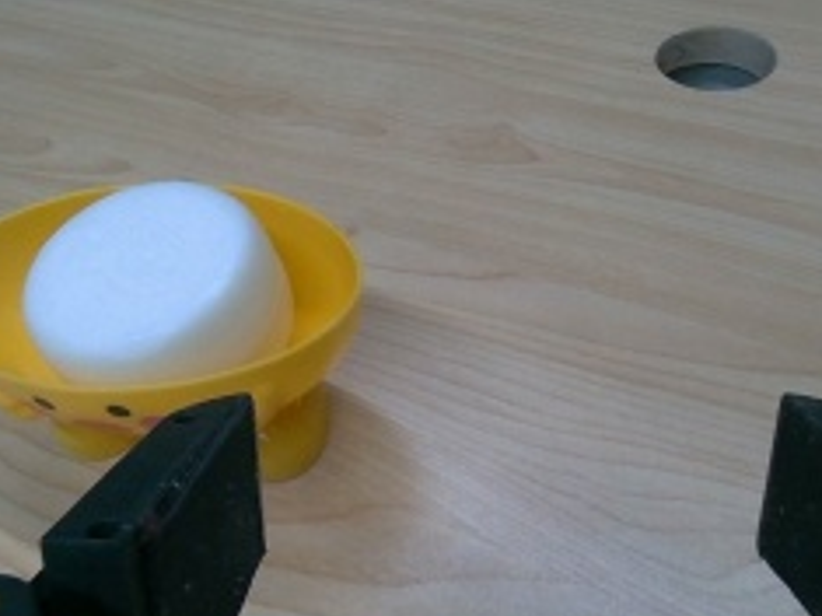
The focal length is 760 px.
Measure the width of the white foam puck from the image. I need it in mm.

65

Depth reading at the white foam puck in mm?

185

